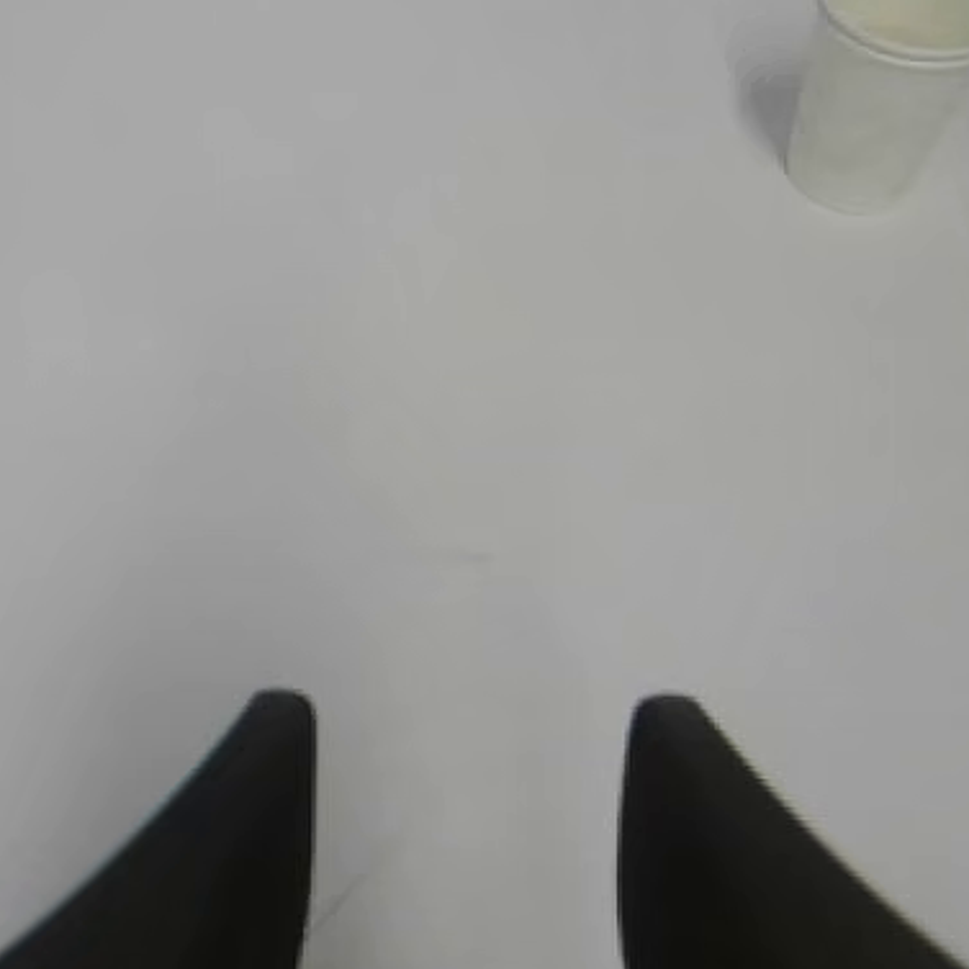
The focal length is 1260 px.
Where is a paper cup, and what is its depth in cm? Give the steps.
Location: (911, 19)
Opposite edges: (816, 34), (949, 117)
Apparent span = √((949 − 816)² + (117 − 34)²) = 157 px
True span ≈ 6.2 cm
Depth = focal length × true span / apparent span = 1260 × 6.2 / 157 = 49.8 cm
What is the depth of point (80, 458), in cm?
41.9
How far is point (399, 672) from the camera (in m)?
0.376
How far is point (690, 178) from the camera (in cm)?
53.1
